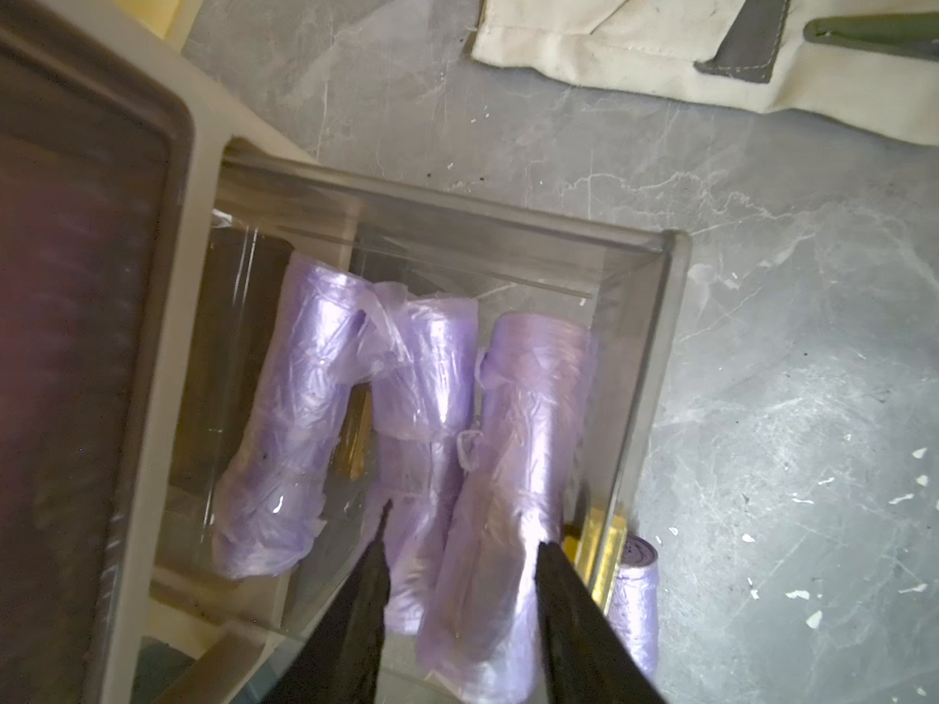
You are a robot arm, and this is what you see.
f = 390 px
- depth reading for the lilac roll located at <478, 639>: 0.10 m
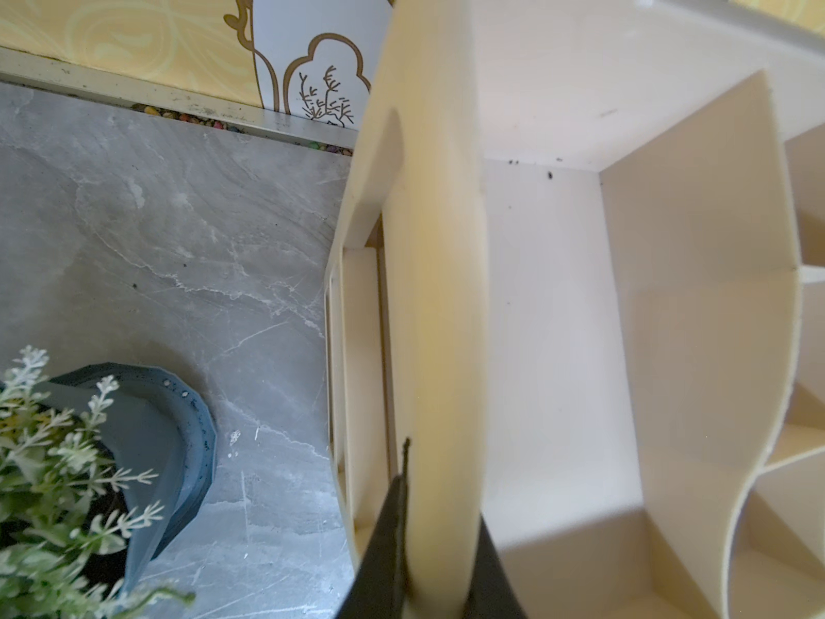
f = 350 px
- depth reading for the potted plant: 0.12 m
